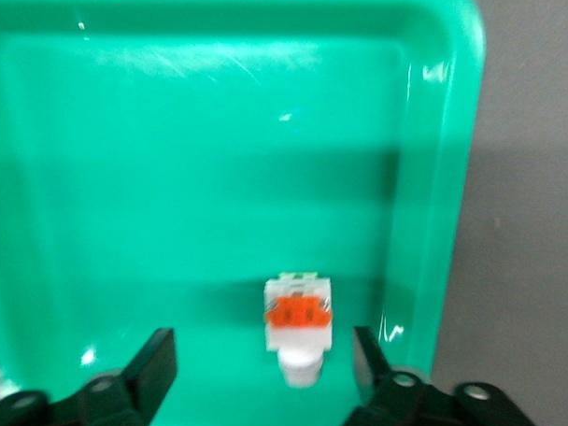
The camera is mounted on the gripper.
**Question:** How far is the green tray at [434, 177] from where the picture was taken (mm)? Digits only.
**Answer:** 167

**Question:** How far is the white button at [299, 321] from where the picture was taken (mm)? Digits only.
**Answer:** 193

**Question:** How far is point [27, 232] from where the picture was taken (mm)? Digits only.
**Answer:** 216

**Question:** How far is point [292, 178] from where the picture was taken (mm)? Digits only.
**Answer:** 197

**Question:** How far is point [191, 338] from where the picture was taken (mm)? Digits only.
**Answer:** 232

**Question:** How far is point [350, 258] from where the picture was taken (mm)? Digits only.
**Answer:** 209

